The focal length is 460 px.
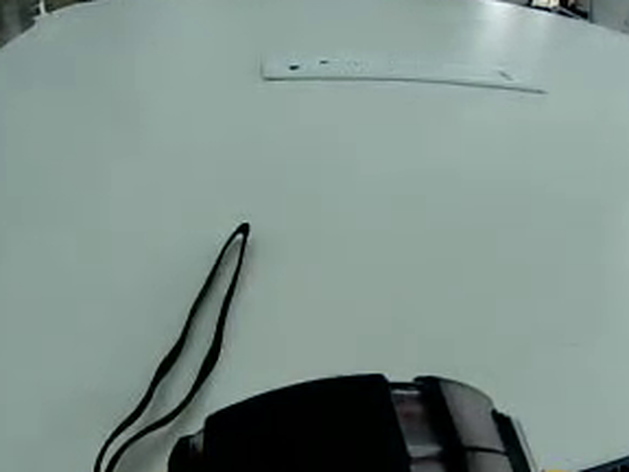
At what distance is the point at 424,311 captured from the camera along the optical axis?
199 mm

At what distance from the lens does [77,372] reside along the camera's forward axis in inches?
6.62

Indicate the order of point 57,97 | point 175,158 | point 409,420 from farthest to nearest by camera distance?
1. point 57,97
2. point 175,158
3. point 409,420

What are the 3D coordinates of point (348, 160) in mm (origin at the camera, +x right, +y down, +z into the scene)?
(21, -49, 296)

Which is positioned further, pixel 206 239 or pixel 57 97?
pixel 57 97

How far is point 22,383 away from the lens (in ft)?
0.529

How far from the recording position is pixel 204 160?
11.51 inches

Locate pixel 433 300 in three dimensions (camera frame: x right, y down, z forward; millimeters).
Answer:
(54, 29, 203)

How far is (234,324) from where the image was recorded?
0.191 metres

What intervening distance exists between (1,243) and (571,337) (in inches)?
12.26

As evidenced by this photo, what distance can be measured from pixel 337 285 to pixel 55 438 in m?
0.140

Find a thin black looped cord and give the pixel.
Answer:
(191, 341)

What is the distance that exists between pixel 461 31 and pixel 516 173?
41.2 cm

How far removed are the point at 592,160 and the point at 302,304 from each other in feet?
0.918

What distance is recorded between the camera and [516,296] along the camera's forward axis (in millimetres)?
206

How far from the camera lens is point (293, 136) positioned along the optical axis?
319mm

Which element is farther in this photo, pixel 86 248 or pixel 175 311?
pixel 86 248

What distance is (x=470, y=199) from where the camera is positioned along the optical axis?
10.56 inches
